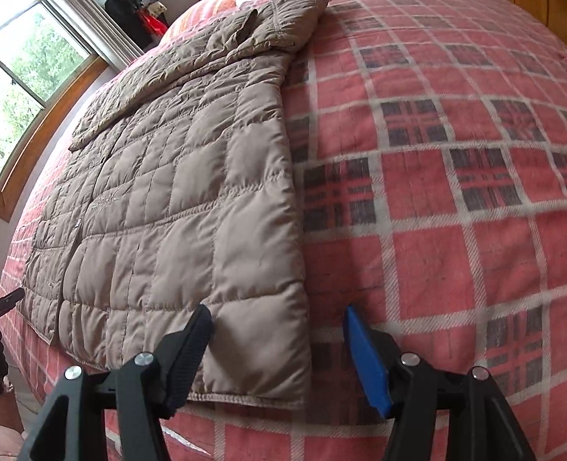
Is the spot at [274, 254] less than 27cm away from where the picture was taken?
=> yes
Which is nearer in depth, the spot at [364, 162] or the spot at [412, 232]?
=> the spot at [412, 232]
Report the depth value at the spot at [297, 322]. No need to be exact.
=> 11cm
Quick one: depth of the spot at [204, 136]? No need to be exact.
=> 19cm
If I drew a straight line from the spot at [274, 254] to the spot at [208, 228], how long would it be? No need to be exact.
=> 5cm
